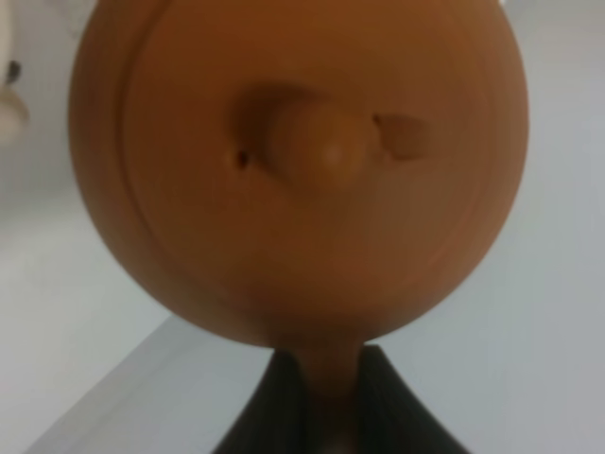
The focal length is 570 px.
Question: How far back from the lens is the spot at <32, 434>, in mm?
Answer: 393 millimetres.

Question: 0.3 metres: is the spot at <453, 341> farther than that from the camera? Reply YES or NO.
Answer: YES.

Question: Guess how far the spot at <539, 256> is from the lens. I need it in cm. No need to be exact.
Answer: 42 centimetres.

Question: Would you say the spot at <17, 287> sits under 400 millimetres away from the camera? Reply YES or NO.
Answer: YES.

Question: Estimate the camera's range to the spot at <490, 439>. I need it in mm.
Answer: 427 millimetres.

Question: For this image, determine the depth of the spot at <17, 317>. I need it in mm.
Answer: 254 millimetres.

